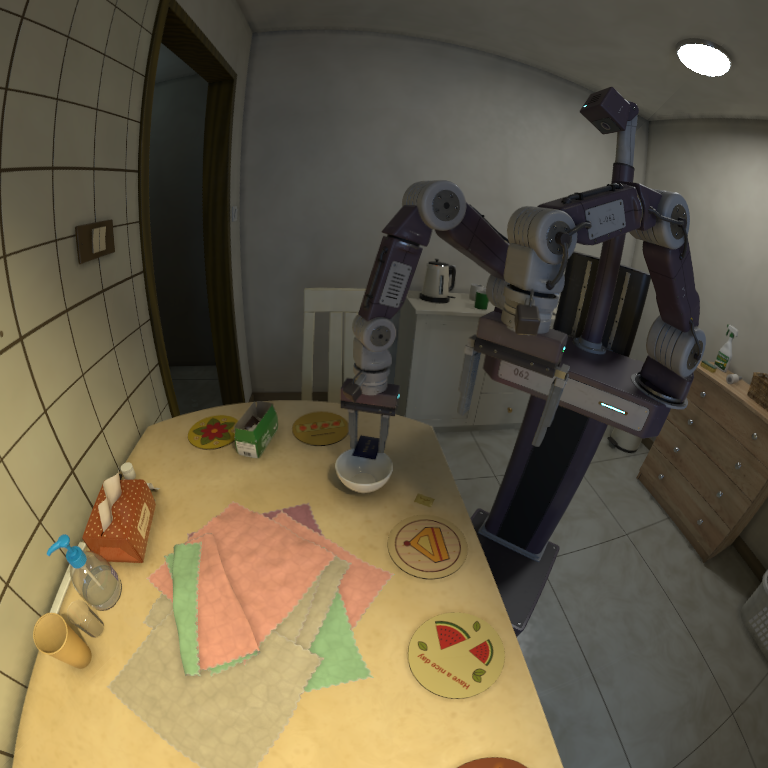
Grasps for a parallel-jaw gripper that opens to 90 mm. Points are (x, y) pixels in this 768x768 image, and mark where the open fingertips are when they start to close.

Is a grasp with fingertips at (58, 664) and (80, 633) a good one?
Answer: Yes

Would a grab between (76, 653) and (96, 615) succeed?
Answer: No

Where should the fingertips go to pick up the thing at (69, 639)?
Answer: [[61, 668], [80, 629]]

